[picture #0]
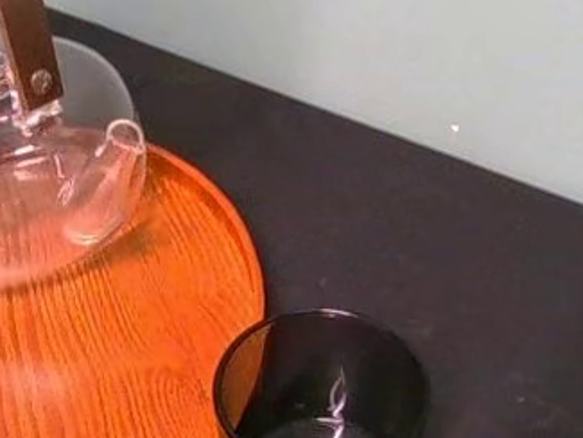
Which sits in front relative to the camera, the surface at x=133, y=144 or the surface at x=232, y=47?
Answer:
the surface at x=133, y=144
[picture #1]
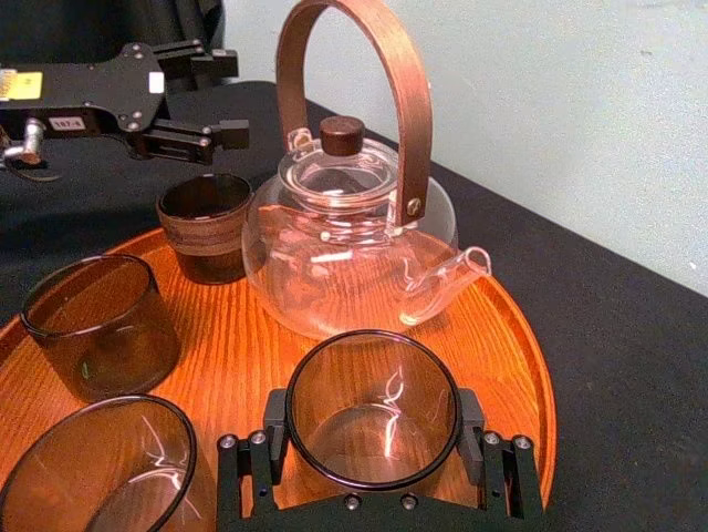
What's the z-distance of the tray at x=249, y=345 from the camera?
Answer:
approx. 28 cm
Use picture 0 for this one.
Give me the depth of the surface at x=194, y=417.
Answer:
approx. 27 cm
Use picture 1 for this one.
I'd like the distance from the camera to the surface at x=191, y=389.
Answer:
approx. 26 cm
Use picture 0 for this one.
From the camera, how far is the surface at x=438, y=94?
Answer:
approx. 40 cm
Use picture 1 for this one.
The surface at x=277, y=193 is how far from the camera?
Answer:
approx. 27 cm
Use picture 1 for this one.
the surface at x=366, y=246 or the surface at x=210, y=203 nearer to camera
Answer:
the surface at x=366, y=246
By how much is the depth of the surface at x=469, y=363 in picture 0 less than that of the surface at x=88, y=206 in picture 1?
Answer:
15 cm
